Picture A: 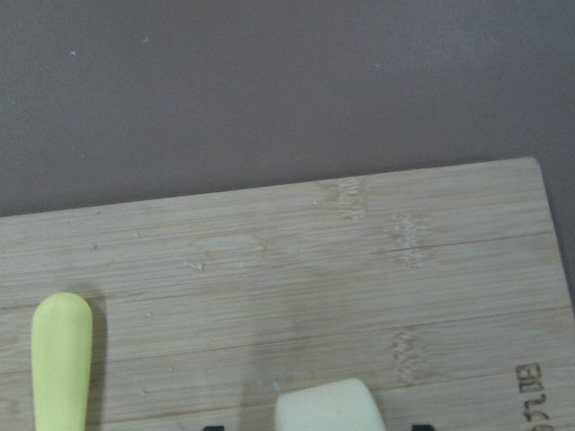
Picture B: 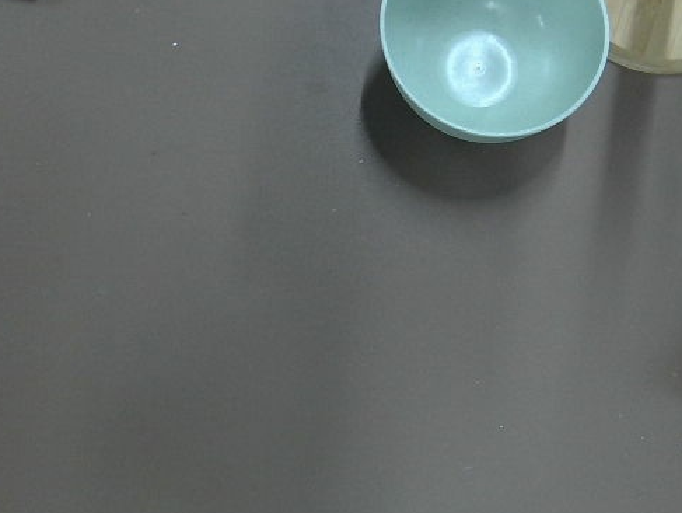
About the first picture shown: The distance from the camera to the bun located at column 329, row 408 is 0.152 m.
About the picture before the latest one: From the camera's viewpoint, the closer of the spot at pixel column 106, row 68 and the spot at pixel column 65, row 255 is the spot at pixel column 65, row 255.
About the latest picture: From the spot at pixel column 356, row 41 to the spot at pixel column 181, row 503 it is 0.308 m.
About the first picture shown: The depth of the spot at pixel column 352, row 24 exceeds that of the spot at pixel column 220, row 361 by 0.043 m.
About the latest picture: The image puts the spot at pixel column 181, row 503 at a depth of 0.384 m.
